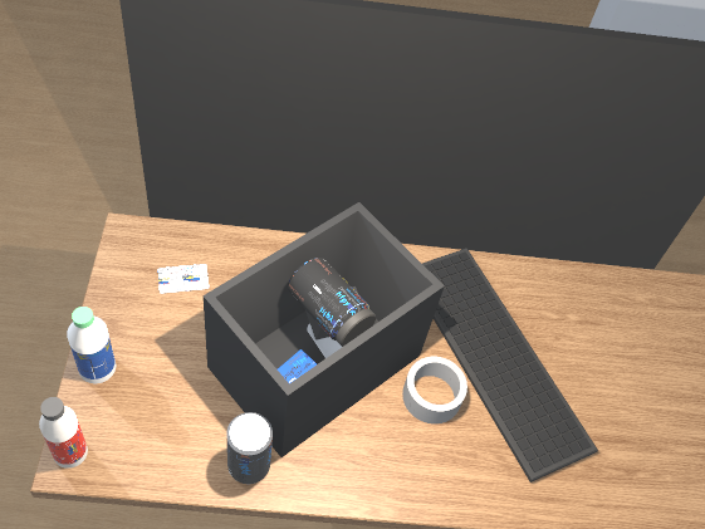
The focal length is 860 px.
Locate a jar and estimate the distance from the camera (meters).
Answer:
(331, 300), 1.270 meters

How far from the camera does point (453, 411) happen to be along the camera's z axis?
138.5 cm

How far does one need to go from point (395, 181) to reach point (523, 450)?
2.425ft

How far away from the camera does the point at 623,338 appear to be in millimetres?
1542

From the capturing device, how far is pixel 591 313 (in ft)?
5.137

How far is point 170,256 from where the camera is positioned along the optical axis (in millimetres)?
1538

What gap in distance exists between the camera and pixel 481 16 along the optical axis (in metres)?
1.547

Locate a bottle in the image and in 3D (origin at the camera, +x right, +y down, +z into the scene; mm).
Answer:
(62, 432), at (-408, 237, 1208)

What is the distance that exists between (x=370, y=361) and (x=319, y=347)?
133mm

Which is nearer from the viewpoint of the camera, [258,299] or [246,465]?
[246,465]

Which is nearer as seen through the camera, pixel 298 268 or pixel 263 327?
pixel 298 268

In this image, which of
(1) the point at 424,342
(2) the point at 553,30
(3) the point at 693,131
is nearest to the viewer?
(1) the point at 424,342

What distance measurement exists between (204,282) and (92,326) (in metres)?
0.273

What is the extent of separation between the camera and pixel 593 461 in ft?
4.589

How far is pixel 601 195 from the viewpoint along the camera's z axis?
1914 millimetres

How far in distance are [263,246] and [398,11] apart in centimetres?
49.0

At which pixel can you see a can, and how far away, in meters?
[249, 447], 1.221 meters

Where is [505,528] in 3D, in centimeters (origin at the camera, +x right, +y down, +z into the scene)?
(23.5, 40.5, 132.0)

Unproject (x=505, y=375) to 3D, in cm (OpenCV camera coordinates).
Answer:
(25.9, 18.7, 145.4)

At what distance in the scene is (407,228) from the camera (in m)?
2.046
